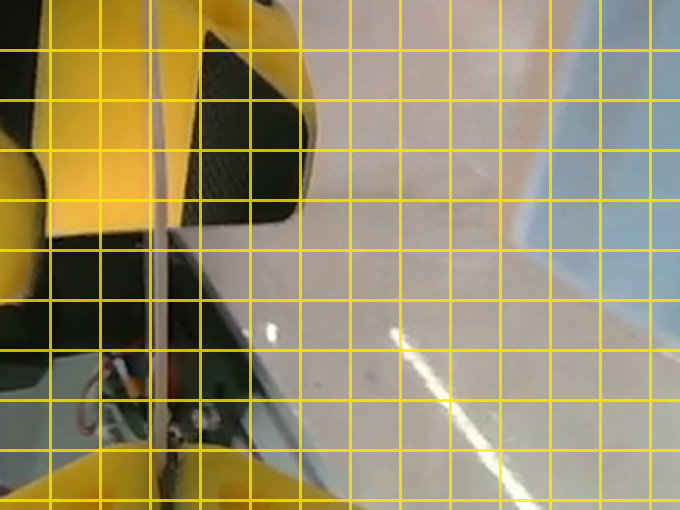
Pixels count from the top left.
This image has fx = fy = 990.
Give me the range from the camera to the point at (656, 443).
Roughly 11.4in.
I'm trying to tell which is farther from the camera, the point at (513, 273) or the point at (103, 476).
The point at (513, 273).
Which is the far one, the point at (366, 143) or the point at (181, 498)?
The point at (366, 143).
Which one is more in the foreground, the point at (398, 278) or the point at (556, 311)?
The point at (556, 311).
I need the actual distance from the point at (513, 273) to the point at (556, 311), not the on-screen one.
Roughly 0.7in.
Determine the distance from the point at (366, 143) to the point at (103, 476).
Roughly 11.7in.
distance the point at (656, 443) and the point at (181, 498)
Roughly 9.2in.
